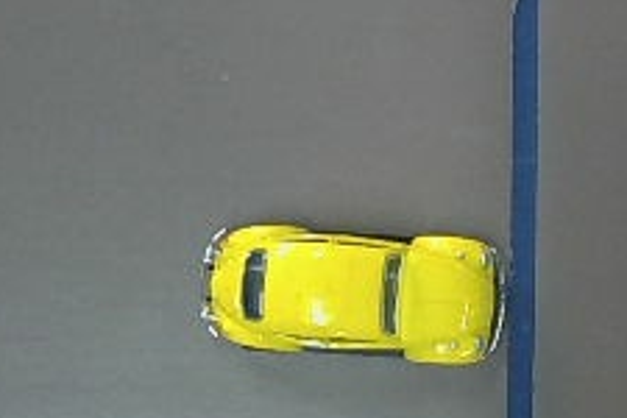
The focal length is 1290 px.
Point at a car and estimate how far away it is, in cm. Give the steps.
Pixel: (288, 291)
Edge pixels: (205, 283), (503, 304)
Size in pixels = sqrt((503 - 205)**2 + (304 - 283)**2) = 299 px
Actual size ~ 11.1 cm
Depth = focal length * actual size / size in pixels = 1290 * 11.1 / 299 = 47.9 cm
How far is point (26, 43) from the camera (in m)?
0.494
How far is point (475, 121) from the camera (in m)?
0.495
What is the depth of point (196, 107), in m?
0.495
